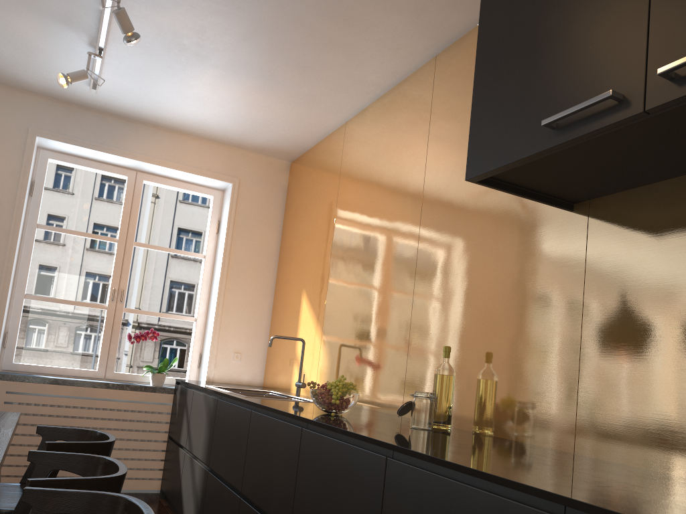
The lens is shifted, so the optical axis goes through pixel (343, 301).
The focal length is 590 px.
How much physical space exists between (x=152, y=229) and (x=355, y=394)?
51.7 m

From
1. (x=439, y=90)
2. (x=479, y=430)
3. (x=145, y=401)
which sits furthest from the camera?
(x=145, y=401)

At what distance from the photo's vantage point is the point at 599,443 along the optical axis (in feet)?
6.16

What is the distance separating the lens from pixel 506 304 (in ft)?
7.75

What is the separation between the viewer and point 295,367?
14.0ft

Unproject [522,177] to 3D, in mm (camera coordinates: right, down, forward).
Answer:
(581, -402, 1919)

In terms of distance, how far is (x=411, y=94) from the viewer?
10.9ft

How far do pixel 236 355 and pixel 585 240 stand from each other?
10.6ft

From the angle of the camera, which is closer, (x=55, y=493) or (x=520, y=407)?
(x=55, y=493)

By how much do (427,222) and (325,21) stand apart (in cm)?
112

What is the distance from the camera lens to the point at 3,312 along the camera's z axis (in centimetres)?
403

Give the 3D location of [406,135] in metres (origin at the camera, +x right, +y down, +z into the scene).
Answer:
(0.35, -0.93, 3.31)

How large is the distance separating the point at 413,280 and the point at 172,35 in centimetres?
188

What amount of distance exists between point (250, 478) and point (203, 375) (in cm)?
215

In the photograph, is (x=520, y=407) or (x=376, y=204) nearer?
(x=520, y=407)

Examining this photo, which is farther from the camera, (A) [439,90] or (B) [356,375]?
(B) [356,375]

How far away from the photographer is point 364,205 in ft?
12.0

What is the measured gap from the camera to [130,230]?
4.67 metres

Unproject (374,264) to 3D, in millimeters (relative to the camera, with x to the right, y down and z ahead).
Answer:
(183, -212, 3412)

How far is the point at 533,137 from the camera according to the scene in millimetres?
1666

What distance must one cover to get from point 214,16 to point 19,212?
2.11 m

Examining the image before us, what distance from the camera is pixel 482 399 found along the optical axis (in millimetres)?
2408

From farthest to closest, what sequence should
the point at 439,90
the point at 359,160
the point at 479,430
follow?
the point at 359,160 → the point at 439,90 → the point at 479,430
